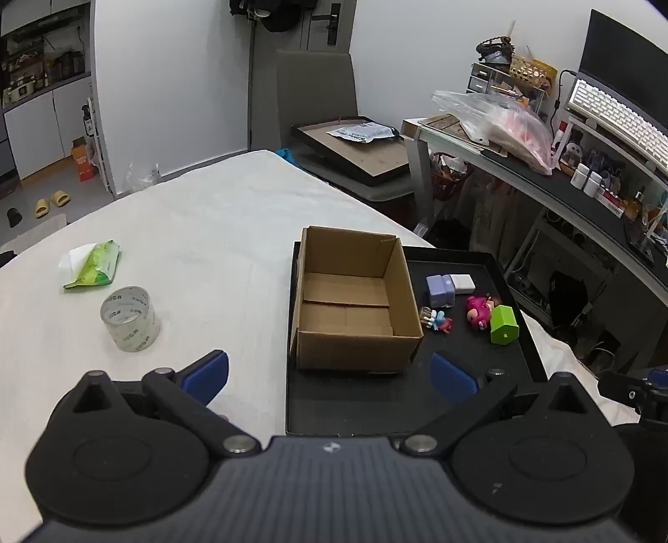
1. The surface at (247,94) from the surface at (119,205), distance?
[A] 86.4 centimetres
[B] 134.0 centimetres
B
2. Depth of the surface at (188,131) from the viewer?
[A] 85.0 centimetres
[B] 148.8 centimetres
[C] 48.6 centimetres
B
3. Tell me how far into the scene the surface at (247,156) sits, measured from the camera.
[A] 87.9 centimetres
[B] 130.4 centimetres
A
